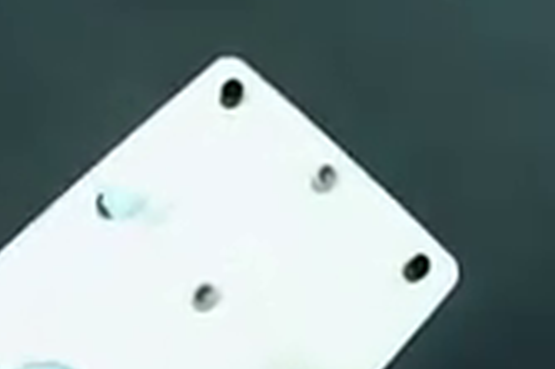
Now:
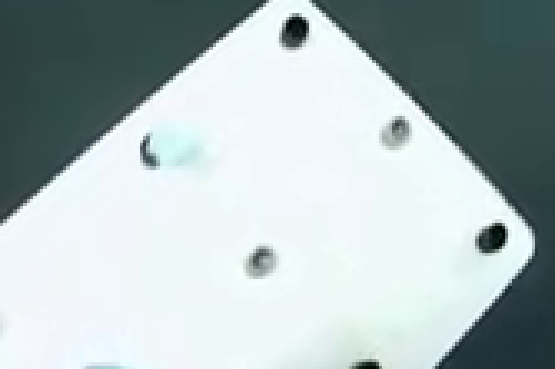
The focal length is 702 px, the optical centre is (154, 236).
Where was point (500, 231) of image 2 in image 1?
[423, 261]
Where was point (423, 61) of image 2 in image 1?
[353, 114]
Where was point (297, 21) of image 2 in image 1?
[233, 84]
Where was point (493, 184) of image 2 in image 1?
[417, 219]
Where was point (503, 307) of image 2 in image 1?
[432, 329]
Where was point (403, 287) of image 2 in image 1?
[335, 314]
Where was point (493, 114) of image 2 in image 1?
[418, 156]
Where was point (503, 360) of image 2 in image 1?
out of view
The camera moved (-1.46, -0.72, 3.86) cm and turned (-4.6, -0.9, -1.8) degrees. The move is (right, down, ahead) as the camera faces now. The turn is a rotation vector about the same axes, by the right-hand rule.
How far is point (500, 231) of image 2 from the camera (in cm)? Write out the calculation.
In image 1: (423, 261)
Lens distortion: too large to triangulate
Depth ≈ 26.6 cm
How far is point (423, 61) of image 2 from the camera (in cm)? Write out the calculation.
In image 1: (353, 114)
Lens distortion: too large to triangulate
Depth ≈ 29.7 cm
